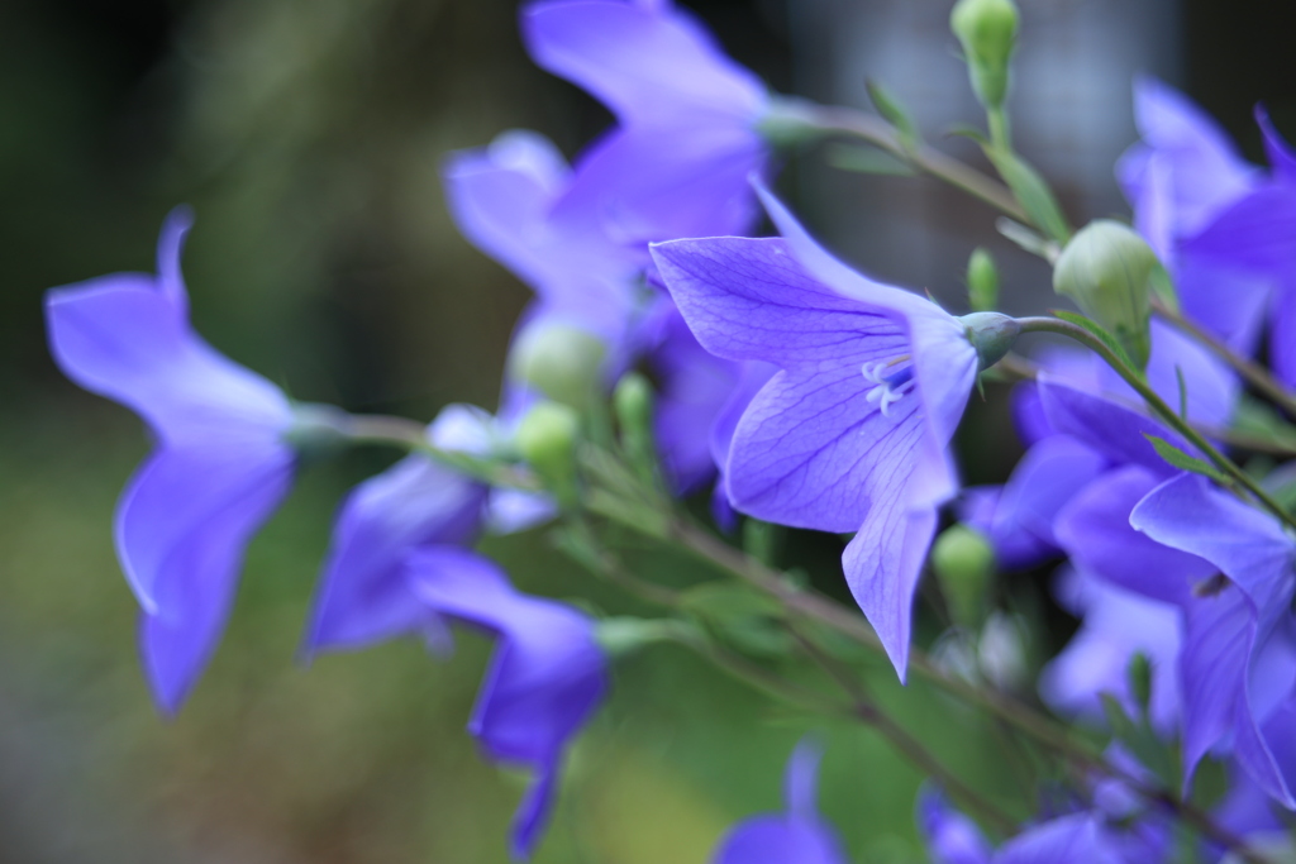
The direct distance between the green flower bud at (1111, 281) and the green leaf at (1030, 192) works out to 0.8 inches.
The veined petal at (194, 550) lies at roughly 8.0 inches from the camera.
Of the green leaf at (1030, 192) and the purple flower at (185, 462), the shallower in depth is the green leaf.
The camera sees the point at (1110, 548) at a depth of 6.4 inches.
